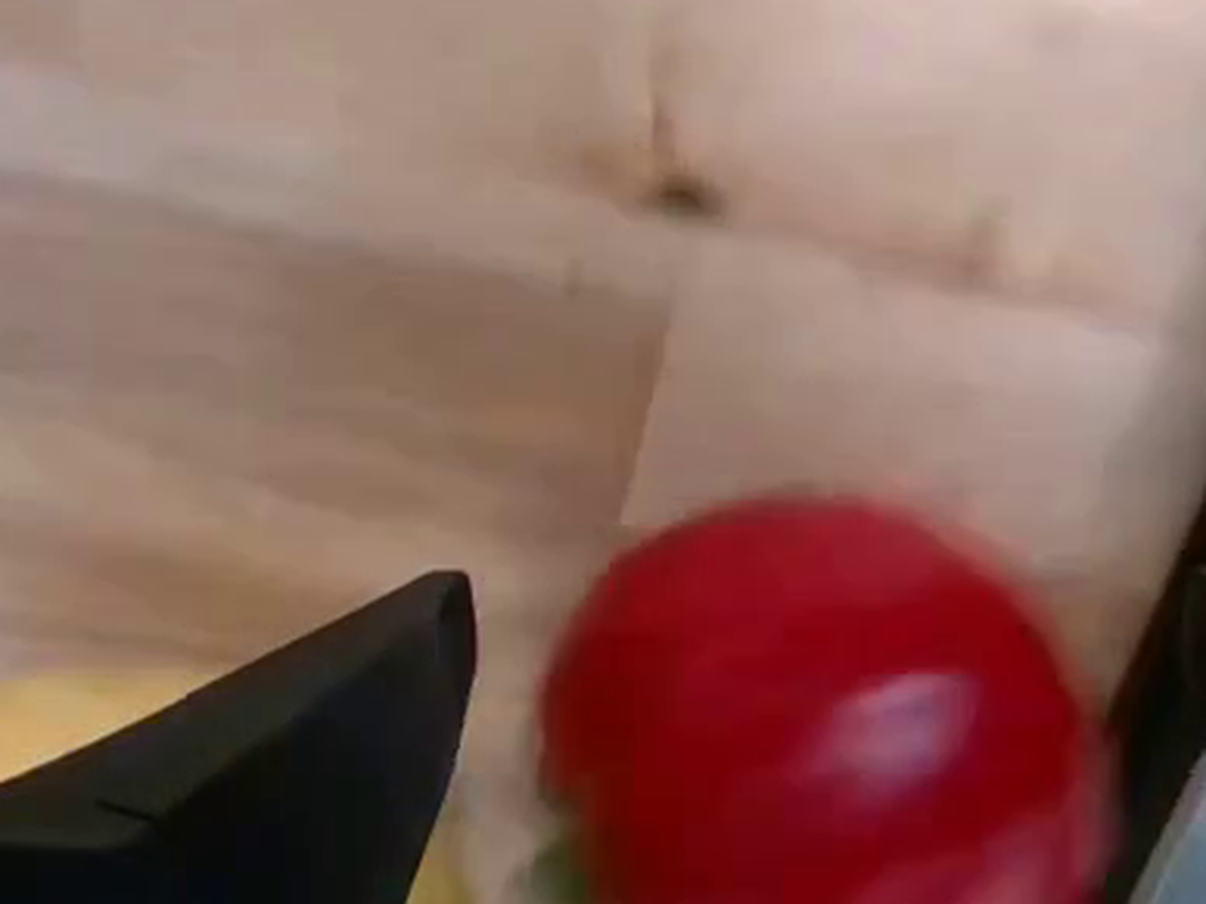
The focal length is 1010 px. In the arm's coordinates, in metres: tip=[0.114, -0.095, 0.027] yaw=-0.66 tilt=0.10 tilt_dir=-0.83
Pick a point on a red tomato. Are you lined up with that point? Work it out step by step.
Red tomato: at (828, 765)
Going straight down, the gripper lands at: (796, 465)
Gap right in the image ≈ -0.001 m
Gap up in the image ≈ -0.020 m
Image right, in the arm's axes = (cos(yaw), sin(yaw)) = (cos(-0.66), sin(-0.66)) = (0.790, -0.613)
Image up, in the arm's axes = (-sin(yaw), cos(yaw)) = (0.613, 0.790)
Move = gap right * image right + gap up * image up = -0.001 * (0.790, -0.613) + (-0.020) * (0.613, 0.790) = (-0.013, -0.015) m
Goal = tip + move = (0.114, -0.095) + (-0.013, -0.015) = (0.101, -0.110) m
Length of the move = sqrt((-0.013)^2 + (-0.015)^2) = 0.01985 m
Lined up (within 0.02 m)? 0.01985 < 0.02, so yes
